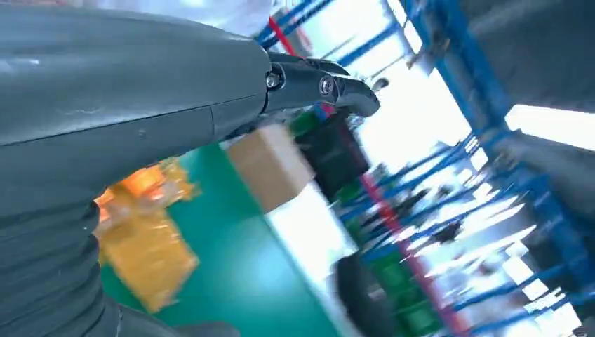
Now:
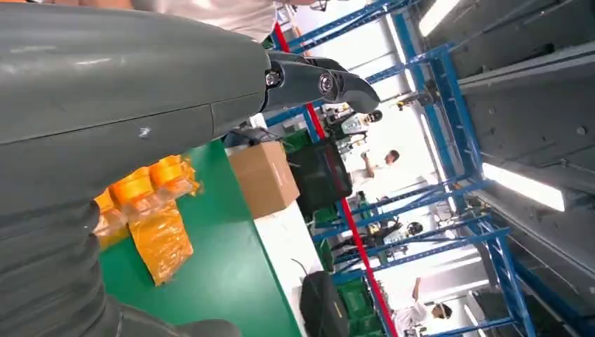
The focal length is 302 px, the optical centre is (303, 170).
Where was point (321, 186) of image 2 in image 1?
[338, 164]
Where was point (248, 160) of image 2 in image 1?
[247, 149]
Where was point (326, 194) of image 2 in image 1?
[345, 171]
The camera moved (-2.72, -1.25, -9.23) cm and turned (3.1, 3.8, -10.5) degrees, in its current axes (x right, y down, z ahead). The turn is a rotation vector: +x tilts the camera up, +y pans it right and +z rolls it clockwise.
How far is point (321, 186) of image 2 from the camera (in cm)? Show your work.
Same point in image 1: (338, 164)
Lens distortion: small
Without the rotation = (338, 164) rotated by (-3.1, -3.8, 10.5) degrees = (317, 185)
Parallax in x = 317 - 321 = -4 px, too small to triangulate
Estimated depth ≈ 198.8 cm
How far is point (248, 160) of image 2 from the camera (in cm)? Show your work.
Same point in image 1: (247, 149)
Lens distortion: small
Without the rotation = (247, 149) rotated by (-3.1, -3.8, 10.5) degrees = (230, 153)
Parallax in x = 230 - 248 = -18 px
Pixels from centre = 230 - 303 = -73 px
Depth = (focal length * move right - pixels from centre * move ahead) / parallax = (302 * (-2.72) - (-73) * (-9.23)) / (-18) = (-821.44 - 673.79) / (-18) = -1495.23 / (-18) = 83.1 cm
